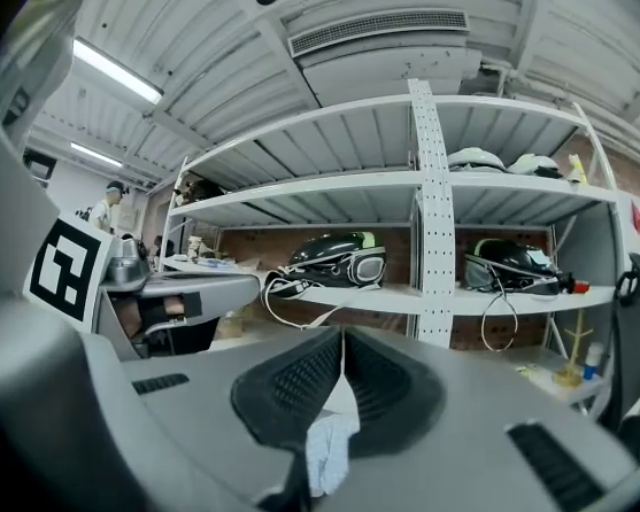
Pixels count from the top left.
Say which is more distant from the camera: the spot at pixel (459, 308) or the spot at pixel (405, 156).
The spot at pixel (405, 156).
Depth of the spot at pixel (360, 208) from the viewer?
0.910 m.
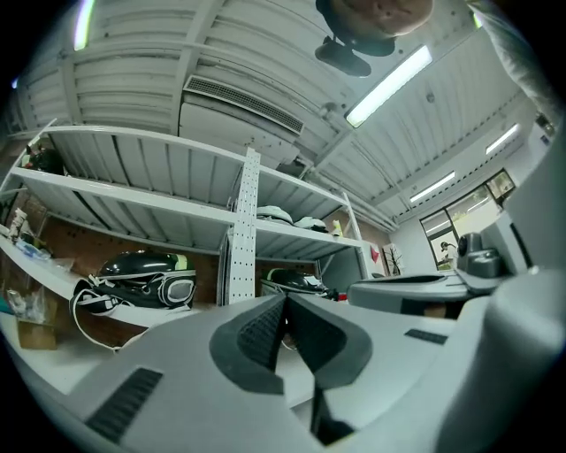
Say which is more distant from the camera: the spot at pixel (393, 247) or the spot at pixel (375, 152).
The spot at pixel (393, 247).
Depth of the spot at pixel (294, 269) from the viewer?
1.365 m.
